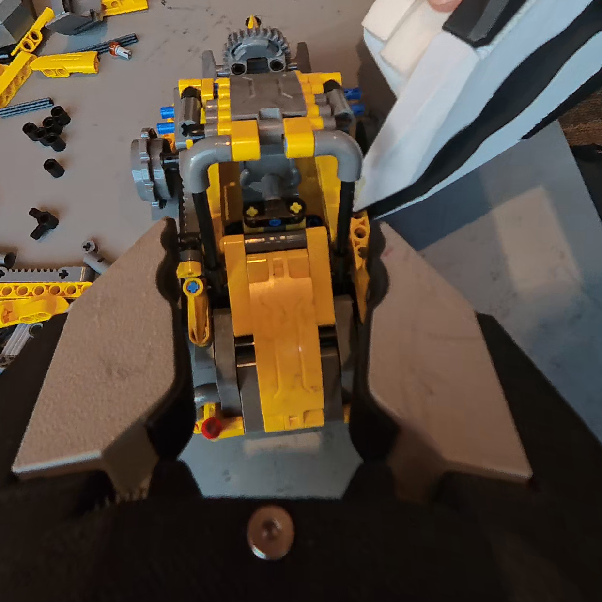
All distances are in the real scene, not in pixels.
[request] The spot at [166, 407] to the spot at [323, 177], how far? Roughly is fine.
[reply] Roughly 11 centimetres in a straight line.
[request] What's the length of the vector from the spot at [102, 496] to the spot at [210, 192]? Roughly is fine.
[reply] Looks like 11 centimetres.
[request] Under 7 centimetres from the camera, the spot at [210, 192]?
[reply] No.
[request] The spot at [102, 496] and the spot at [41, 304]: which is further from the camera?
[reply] The spot at [41, 304] sits farther back.
